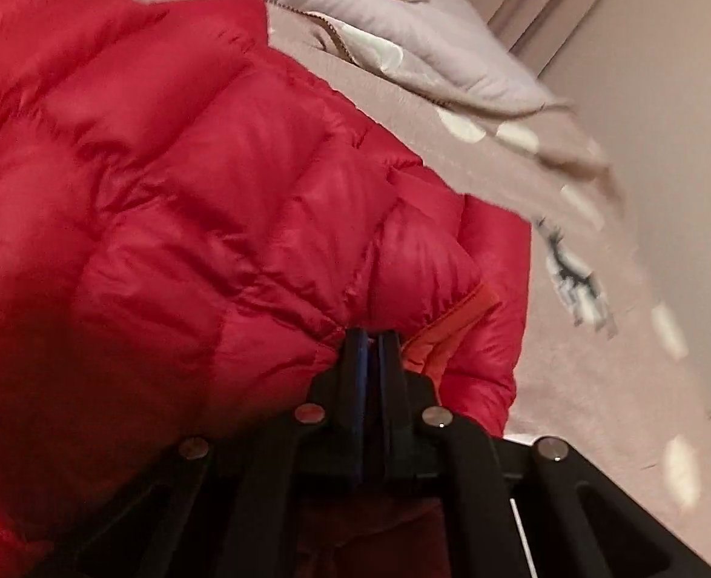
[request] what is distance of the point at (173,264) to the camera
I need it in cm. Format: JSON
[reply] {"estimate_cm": 7.2}
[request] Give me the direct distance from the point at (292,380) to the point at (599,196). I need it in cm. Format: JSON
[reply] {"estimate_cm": 44.0}
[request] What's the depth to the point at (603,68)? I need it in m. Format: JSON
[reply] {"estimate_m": 0.795}
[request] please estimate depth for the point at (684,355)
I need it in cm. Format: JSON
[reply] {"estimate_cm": 23.2}
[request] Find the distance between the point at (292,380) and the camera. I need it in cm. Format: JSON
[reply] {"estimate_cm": 8.9}
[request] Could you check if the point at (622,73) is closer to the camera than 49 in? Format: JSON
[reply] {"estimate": true}
